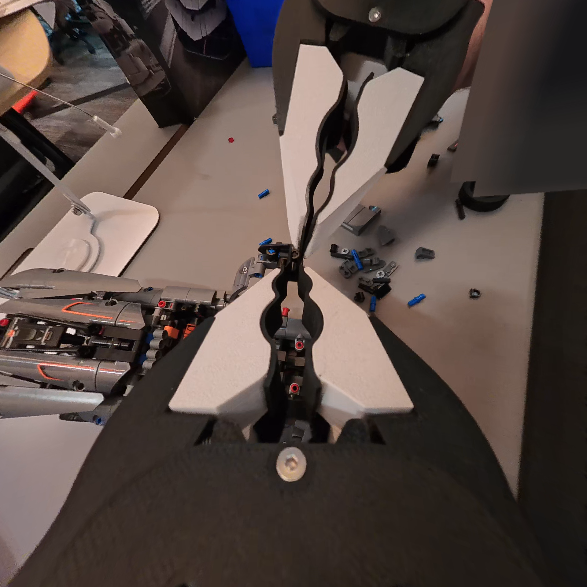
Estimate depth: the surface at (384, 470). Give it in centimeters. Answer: 4.8
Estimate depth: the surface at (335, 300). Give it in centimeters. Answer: 10.3
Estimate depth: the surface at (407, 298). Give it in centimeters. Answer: 23.4
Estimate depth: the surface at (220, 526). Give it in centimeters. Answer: 4.1
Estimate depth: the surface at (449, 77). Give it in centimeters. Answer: 11.4
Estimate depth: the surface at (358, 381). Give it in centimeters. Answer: 7.0
